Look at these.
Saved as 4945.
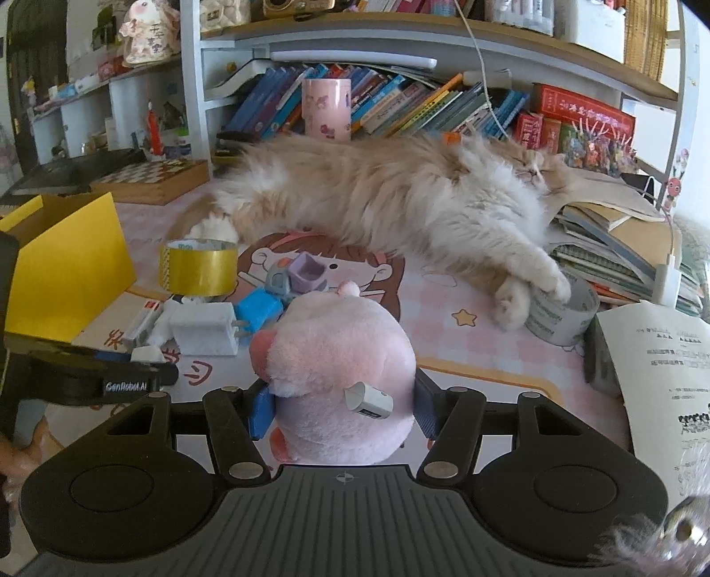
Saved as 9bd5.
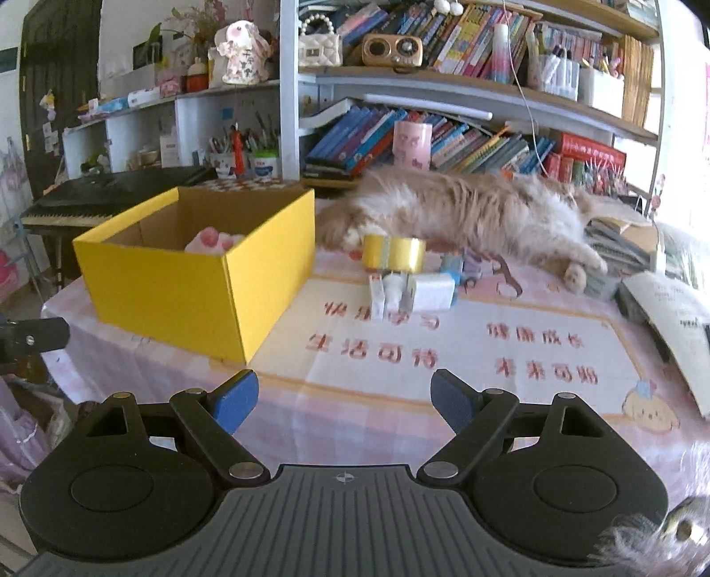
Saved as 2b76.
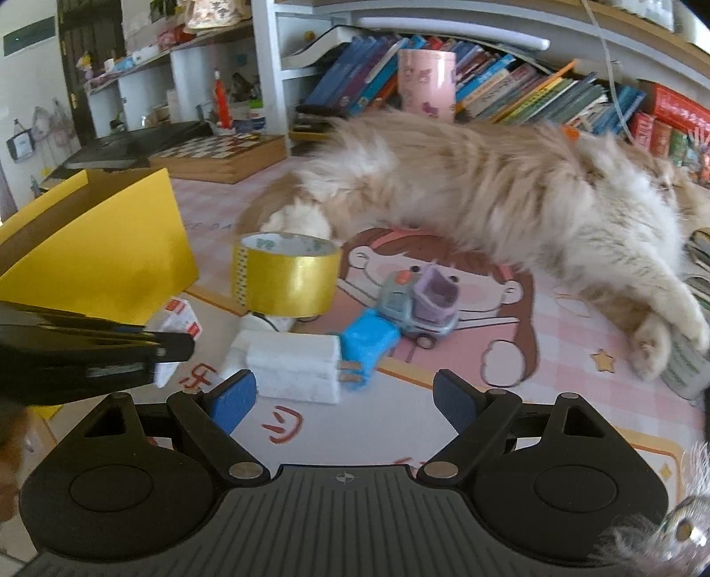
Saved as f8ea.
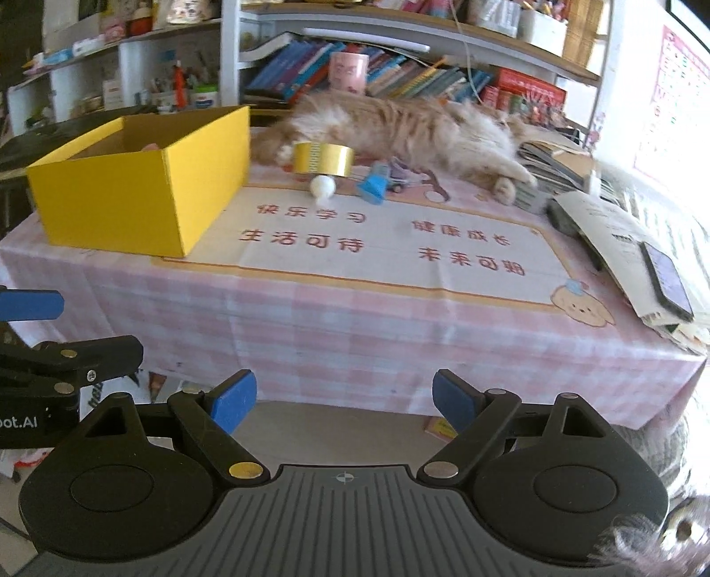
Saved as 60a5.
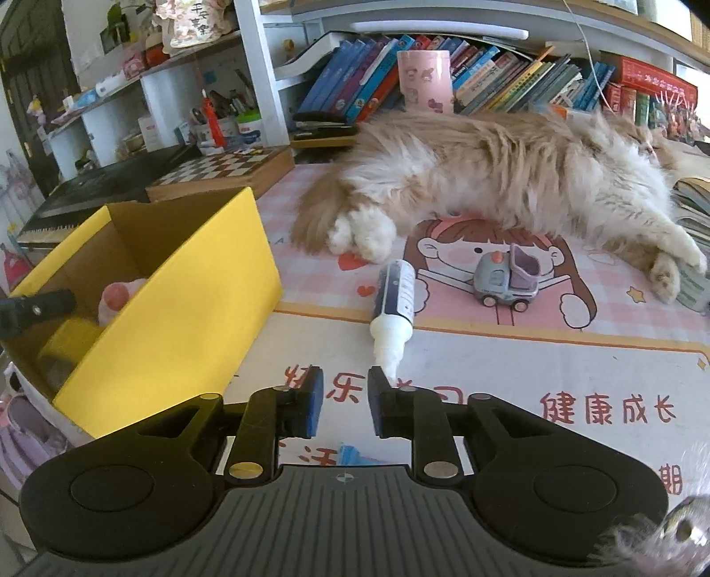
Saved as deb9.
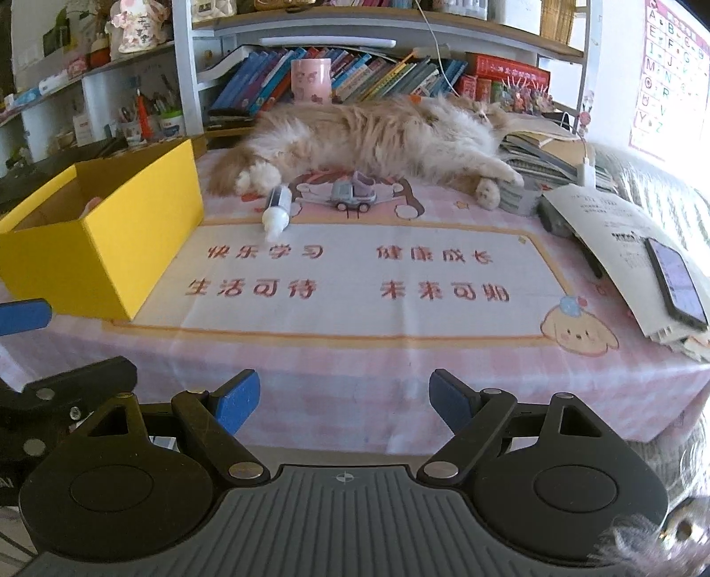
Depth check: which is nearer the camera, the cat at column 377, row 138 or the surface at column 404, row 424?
The surface at column 404, row 424.
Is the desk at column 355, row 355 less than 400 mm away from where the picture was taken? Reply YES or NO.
YES.
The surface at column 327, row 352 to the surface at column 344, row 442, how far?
126 mm.
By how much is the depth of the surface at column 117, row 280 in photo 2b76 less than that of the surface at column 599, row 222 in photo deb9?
123 mm.
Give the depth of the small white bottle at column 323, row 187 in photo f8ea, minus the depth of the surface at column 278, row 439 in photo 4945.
281 mm.
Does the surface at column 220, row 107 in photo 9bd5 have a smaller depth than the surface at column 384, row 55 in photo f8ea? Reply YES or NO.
NO.
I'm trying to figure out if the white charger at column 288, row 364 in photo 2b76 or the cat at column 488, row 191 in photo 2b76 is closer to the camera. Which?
The white charger.
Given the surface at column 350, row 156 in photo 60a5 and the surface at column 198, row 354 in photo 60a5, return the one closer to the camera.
The surface at column 198, row 354 in photo 60a5.
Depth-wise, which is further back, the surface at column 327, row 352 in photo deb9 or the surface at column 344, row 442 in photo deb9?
The surface at column 344, row 442 in photo deb9.
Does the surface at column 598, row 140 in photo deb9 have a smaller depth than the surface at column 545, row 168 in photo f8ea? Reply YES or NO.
NO.
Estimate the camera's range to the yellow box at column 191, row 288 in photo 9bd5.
264 mm.
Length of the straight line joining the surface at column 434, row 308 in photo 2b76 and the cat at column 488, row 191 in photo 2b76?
149 mm.
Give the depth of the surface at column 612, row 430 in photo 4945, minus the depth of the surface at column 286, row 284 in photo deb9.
-127 mm.
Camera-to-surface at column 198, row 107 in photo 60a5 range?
739 mm.
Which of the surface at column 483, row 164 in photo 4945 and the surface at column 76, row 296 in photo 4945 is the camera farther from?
The surface at column 483, row 164 in photo 4945.
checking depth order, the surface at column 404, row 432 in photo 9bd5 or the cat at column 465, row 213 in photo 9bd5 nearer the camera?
The surface at column 404, row 432 in photo 9bd5.
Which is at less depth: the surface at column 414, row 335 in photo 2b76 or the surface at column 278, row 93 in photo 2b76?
The surface at column 414, row 335 in photo 2b76.
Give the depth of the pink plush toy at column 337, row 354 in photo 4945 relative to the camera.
107 mm.
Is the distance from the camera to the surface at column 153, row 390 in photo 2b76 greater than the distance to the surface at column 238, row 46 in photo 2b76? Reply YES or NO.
NO.
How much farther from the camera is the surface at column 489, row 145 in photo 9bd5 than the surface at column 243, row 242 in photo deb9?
301 mm.
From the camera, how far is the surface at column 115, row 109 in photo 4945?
686 mm.
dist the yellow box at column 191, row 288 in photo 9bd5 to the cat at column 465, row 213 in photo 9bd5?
453 mm.
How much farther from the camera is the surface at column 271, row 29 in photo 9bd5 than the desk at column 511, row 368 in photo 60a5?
455 mm.
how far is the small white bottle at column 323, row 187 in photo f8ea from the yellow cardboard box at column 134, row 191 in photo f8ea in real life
229 mm.
